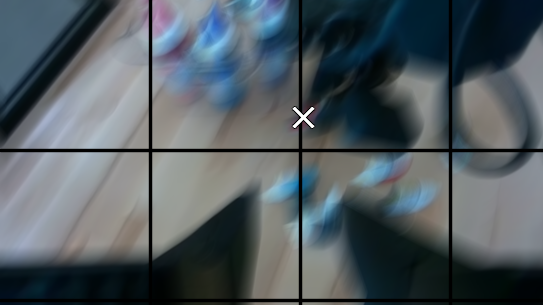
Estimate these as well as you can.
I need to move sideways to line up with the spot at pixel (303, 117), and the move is 0.9 inches right.
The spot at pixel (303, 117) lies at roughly 12.6 inches from the camera.
